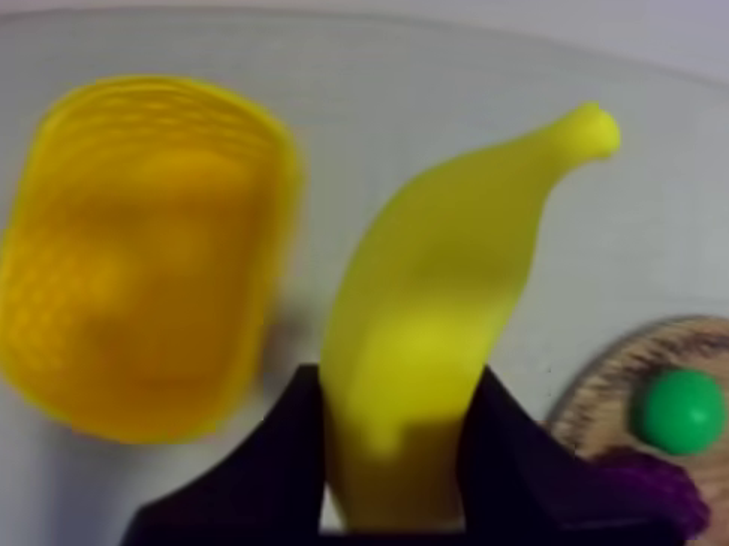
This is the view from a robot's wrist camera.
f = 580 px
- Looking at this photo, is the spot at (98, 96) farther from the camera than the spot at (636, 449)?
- no
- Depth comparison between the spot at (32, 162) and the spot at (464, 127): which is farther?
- Probably the spot at (464, 127).
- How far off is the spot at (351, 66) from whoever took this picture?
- It's about 0.476 m away.
